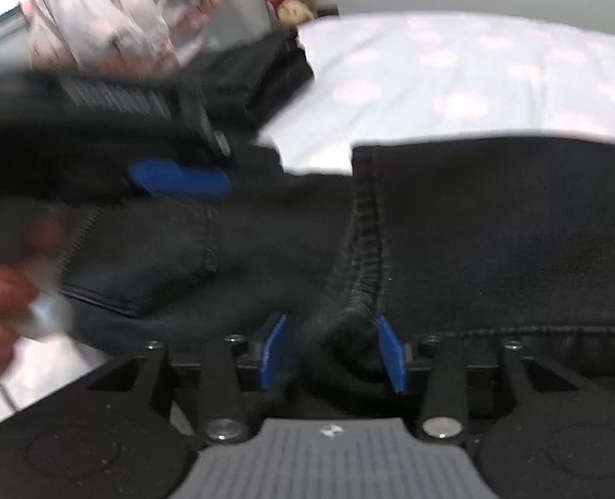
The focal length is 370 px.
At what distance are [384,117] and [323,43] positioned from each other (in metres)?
0.441

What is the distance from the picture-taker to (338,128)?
393mm

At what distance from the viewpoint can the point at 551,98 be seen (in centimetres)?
36.0

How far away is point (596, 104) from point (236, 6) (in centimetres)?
175.5

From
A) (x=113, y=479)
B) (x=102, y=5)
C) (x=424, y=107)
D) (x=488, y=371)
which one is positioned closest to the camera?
(x=113, y=479)

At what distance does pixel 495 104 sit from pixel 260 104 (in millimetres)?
272

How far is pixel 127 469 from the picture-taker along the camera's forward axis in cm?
4.5

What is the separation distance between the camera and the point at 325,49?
675 mm

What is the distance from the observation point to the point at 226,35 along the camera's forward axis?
158.0 cm

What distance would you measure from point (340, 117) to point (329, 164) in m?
0.100

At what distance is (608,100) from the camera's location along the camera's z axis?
33.5 cm

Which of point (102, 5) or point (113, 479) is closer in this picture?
point (113, 479)

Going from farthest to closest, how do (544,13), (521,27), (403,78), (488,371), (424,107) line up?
(544,13) > (521,27) > (403,78) > (424,107) > (488,371)

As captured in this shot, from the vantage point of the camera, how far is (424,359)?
0.089m

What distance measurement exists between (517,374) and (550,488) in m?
0.037

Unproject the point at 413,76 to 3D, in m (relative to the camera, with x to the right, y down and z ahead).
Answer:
(0.146, -0.244, 0.468)

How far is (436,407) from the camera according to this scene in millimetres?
63

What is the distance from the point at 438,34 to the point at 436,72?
24.8cm

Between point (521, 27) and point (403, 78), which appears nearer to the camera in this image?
point (403, 78)

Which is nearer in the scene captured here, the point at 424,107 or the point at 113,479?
the point at 113,479

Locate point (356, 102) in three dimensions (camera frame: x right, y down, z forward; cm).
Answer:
(5.9, -18.3, 43.7)

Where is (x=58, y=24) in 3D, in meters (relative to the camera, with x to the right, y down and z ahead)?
(-0.817, -0.698, 0.822)

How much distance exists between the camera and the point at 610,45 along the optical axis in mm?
500
